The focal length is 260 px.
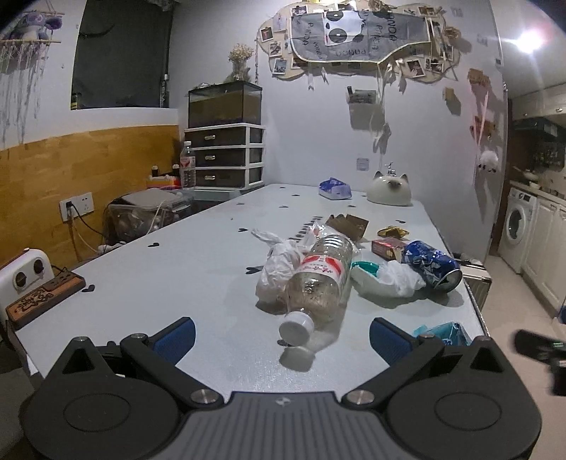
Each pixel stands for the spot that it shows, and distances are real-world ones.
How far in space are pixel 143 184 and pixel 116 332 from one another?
1.142 meters

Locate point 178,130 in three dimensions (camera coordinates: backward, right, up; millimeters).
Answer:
(-1333, -609, 754)

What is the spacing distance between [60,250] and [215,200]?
2.348 ft

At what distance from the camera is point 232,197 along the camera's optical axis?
105.9 centimetres

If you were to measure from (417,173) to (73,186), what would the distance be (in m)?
1.475

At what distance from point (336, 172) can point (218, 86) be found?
26.48 inches

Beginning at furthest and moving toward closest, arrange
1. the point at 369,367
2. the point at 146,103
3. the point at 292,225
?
the point at 146,103, the point at 292,225, the point at 369,367

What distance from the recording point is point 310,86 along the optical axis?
1022mm

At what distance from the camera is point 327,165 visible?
1.152 metres

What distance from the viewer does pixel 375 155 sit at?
105.2cm

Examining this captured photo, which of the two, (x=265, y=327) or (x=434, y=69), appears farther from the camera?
(x=434, y=69)

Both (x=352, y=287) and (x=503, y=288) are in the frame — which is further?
(x=503, y=288)

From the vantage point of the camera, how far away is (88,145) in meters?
0.834

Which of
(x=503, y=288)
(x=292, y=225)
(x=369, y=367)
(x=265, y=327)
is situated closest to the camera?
(x=369, y=367)

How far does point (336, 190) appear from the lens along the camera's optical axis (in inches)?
37.38

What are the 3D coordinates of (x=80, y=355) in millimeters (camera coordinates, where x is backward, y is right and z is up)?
(-73, -75, -36)

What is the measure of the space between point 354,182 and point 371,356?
1010 millimetres

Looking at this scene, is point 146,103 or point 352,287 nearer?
point 352,287

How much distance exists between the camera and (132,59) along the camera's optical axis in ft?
3.093

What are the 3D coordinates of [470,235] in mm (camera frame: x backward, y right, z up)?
(-998, 868, 110)

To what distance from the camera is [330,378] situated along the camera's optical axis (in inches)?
9.25

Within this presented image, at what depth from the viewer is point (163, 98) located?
48.61 inches

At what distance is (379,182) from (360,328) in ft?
2.500
